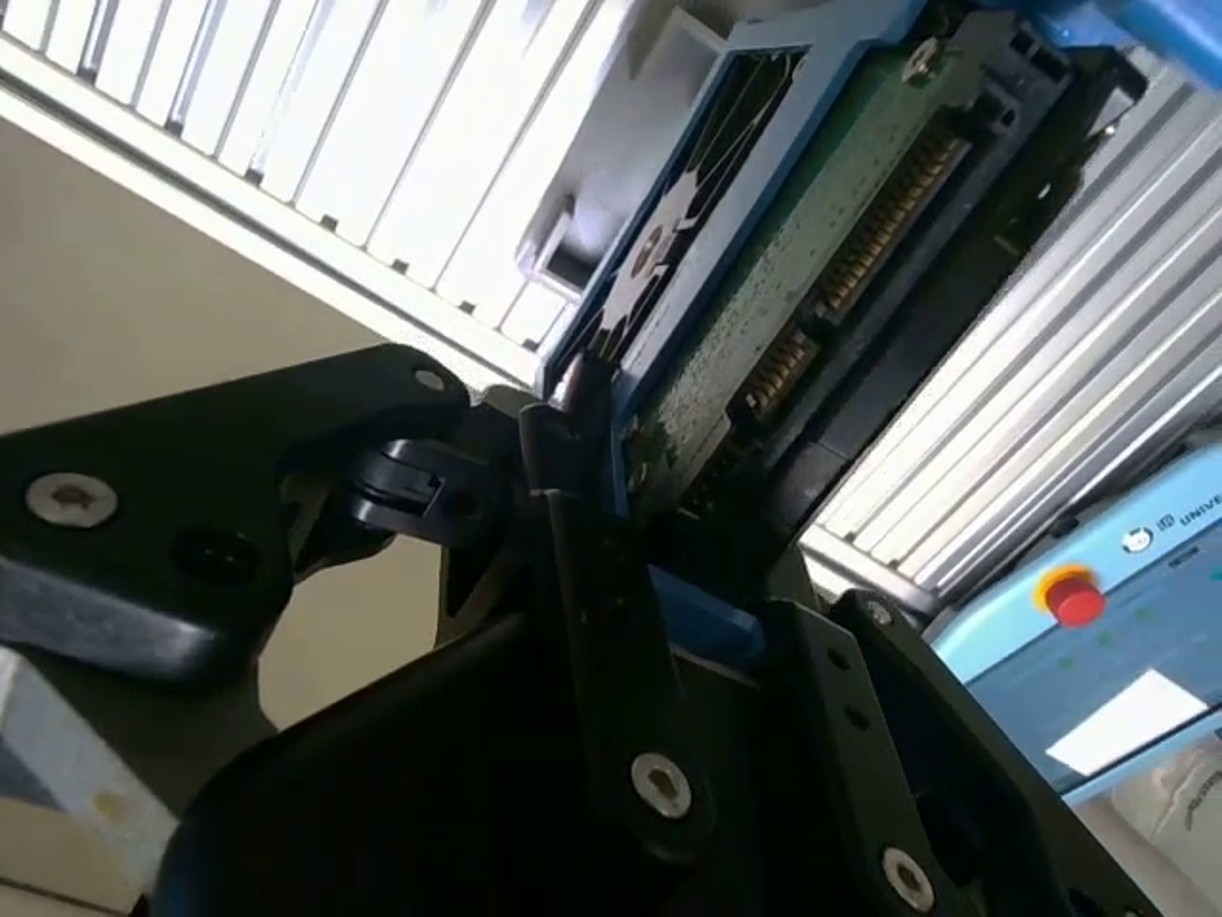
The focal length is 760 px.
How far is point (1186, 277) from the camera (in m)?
0.400
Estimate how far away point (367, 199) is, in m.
0.380
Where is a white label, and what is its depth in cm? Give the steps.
Position in the image: (1152, 705)
Edges: (1059, 761), (1182, 688)
Apparent size = √((1182 - 1059)² + (761 - 688)²) = 143 px
Actual size ≈ 9.5 cm
Depth = focal length × actual size / apparent size = 760 × 9.5 / 143 = 50.5 cm
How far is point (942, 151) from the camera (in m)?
0.094
